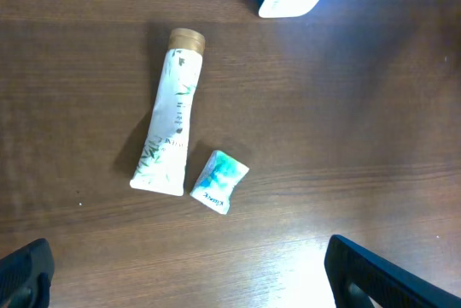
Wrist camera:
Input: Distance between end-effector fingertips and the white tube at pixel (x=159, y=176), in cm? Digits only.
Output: 26.2
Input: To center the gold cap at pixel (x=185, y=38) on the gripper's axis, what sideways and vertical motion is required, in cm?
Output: left by 0.7, up by 4.9
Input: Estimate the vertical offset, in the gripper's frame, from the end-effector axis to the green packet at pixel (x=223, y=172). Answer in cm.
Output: down by 10.9
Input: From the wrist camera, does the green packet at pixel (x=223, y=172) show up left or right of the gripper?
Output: right
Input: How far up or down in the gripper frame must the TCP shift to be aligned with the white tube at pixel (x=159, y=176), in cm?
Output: down by 10.9
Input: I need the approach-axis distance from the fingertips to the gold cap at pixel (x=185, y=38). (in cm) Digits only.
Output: 30.7
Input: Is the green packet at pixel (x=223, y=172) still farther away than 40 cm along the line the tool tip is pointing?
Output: No.
